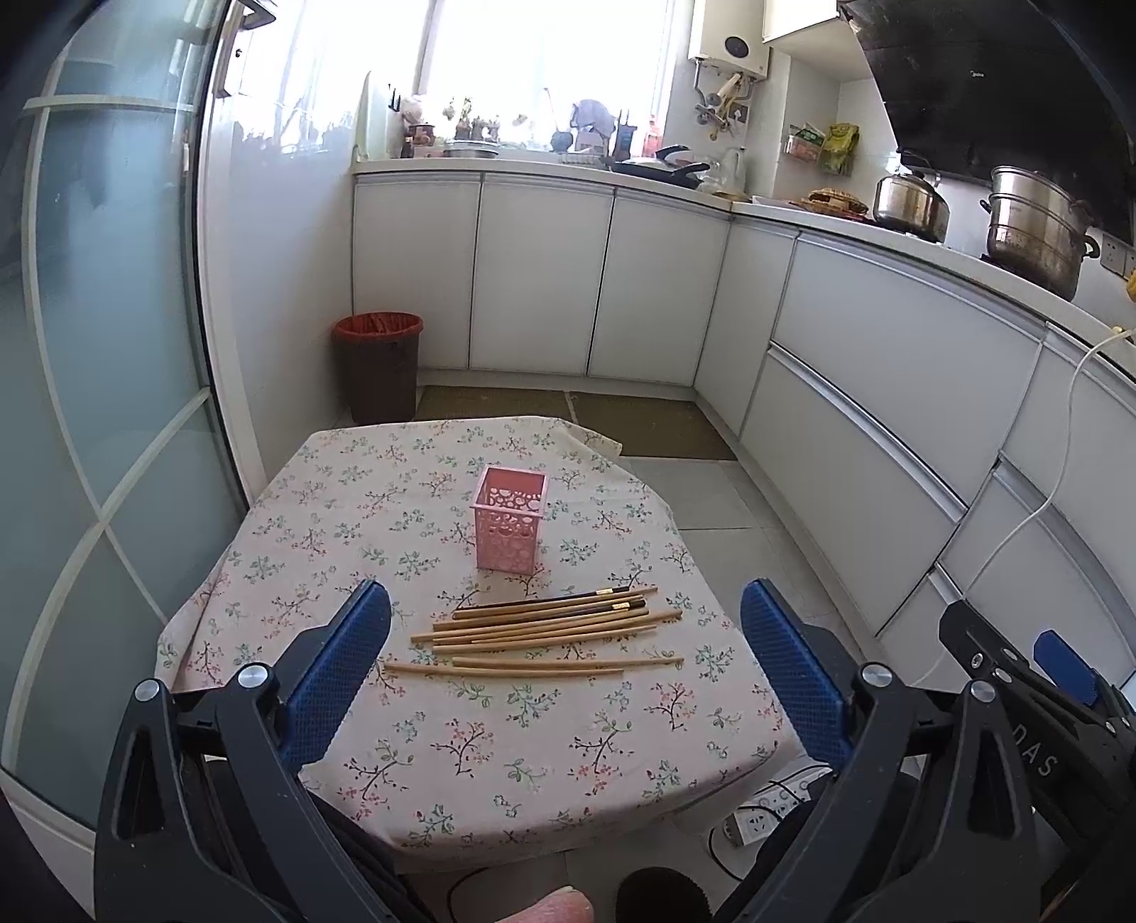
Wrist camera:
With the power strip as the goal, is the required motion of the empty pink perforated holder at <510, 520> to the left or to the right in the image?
Right.
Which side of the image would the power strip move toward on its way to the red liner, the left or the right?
Left.
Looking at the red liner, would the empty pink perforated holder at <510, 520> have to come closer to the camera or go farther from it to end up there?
Farther.
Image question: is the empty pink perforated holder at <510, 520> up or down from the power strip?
Up.
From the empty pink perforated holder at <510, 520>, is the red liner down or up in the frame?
Up.
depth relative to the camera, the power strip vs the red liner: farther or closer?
Closer.
